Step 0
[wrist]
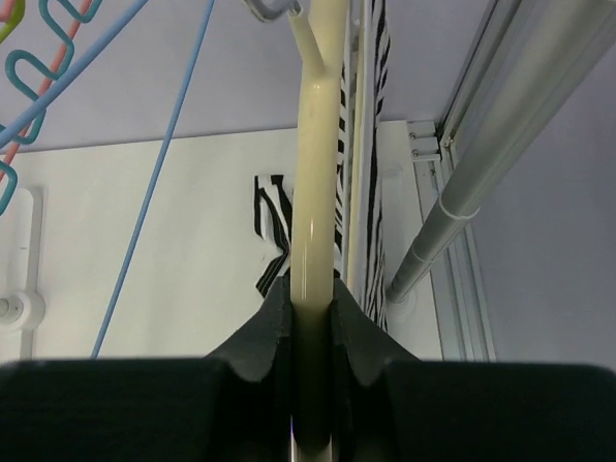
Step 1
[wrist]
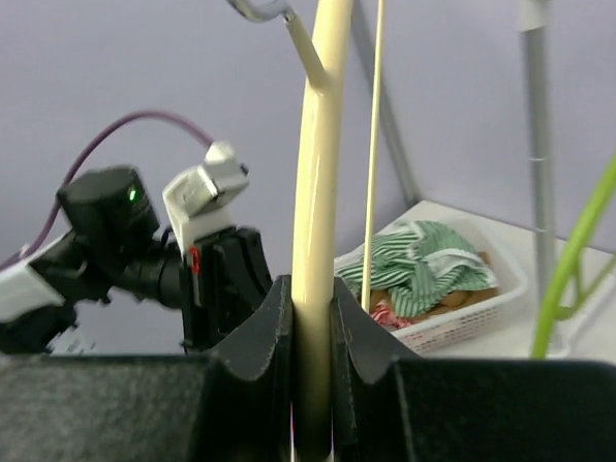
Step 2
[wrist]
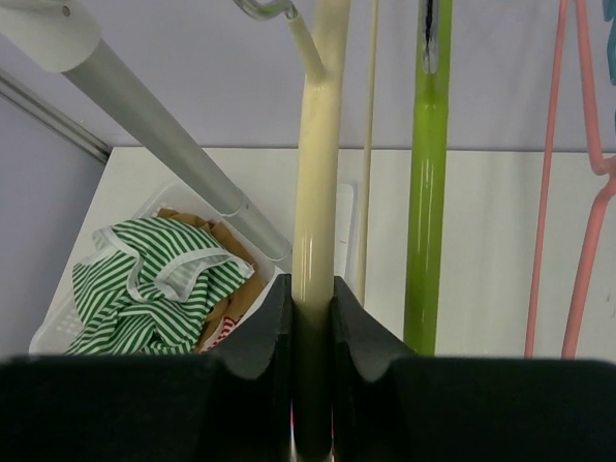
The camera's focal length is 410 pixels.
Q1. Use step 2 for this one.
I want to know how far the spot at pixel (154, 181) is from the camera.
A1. 30.7in

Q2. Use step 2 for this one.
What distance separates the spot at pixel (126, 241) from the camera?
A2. 21.4in

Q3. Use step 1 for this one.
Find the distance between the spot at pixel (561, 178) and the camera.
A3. 28.6in

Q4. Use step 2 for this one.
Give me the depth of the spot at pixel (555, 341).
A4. 18.9in

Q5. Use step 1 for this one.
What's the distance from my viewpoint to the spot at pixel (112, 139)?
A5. 29.4in

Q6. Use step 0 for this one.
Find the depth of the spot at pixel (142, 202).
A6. 24.1in

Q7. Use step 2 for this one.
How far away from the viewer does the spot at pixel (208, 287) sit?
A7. 20.9in

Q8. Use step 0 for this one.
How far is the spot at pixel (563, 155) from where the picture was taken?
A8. 14.3in

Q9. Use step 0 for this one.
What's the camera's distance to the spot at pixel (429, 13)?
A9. 17.5in

